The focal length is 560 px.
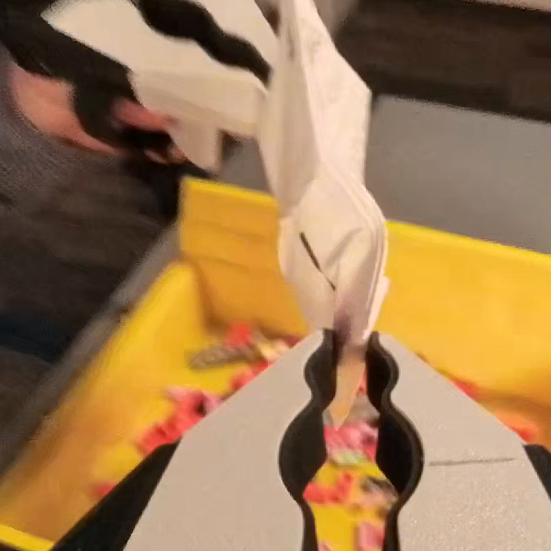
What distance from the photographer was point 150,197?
5.691ft

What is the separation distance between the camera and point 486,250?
0.283 metres

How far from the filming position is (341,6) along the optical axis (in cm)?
257.9

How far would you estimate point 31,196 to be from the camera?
351 mm

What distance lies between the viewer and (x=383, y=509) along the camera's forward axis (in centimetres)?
28.2
